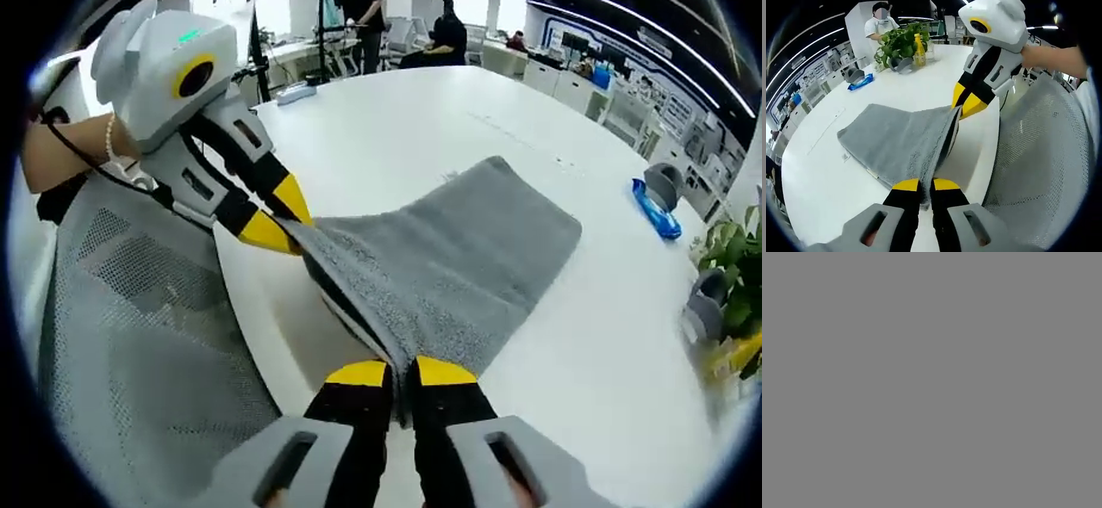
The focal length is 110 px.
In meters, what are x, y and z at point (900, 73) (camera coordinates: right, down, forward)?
(-0.166, -0.307, 0.559)

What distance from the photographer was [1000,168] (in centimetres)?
18.5

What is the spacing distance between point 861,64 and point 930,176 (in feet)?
12.59

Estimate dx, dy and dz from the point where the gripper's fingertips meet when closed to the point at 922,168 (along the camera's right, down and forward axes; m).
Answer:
(-0.006, -0.004, -0.005)

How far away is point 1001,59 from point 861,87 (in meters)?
0.67

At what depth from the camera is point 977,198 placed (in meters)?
0.16

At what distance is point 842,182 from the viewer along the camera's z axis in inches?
7.35

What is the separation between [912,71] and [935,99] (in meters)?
0.32

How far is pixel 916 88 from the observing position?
413mm

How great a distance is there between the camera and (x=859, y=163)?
22.1 cm

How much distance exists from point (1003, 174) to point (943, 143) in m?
0.16

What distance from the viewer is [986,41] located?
4.34 inches

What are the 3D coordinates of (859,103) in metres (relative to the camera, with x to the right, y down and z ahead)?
(-0.311, -0.108, 0.409)

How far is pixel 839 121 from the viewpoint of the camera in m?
0.35

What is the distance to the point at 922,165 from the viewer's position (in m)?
0.12

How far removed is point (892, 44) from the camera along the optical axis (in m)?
0.48

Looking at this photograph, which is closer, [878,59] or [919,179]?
[919,179]

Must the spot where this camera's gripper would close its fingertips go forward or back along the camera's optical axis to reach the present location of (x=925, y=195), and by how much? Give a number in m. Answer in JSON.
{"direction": "back", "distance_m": 0.029}

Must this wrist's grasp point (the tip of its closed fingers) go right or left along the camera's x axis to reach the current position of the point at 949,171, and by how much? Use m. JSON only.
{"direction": "right", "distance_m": 0.040}

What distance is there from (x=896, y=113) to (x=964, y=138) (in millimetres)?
189

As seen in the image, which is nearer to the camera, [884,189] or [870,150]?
[884,189]

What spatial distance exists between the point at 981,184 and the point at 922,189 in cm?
13.7

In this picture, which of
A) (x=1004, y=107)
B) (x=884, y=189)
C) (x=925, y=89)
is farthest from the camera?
(x=925, y=89)

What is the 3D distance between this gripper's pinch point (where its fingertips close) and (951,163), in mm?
101

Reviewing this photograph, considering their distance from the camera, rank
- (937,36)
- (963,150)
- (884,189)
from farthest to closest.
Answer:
(937,36)
(963,150)
(884,189)

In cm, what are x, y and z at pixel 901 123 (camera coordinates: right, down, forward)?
(-7.0, -1.0, 26.9)

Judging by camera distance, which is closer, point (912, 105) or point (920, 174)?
point (920, 174)
